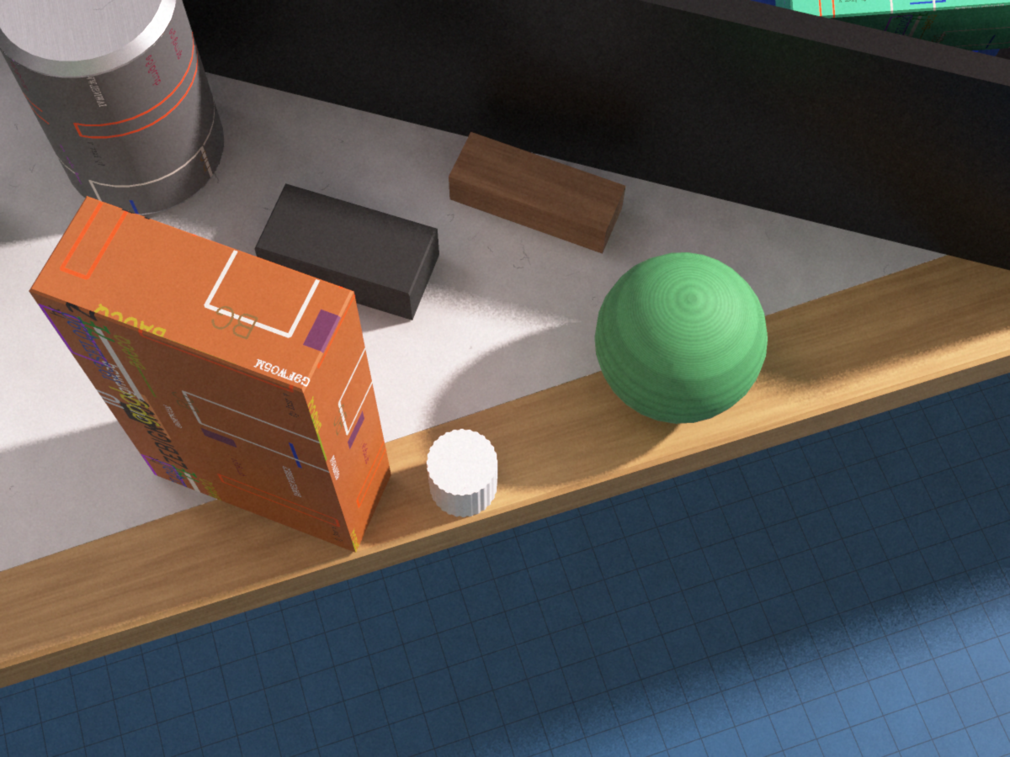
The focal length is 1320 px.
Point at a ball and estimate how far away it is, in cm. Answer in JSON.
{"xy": [681, 337], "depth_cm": 50.6}
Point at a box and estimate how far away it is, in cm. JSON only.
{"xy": [352, 248], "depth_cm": 56.9}
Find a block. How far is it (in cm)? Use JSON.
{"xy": [536, 192], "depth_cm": 58.7}
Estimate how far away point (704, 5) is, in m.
0.504
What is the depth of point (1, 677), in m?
0.531
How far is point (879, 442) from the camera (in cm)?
136.9
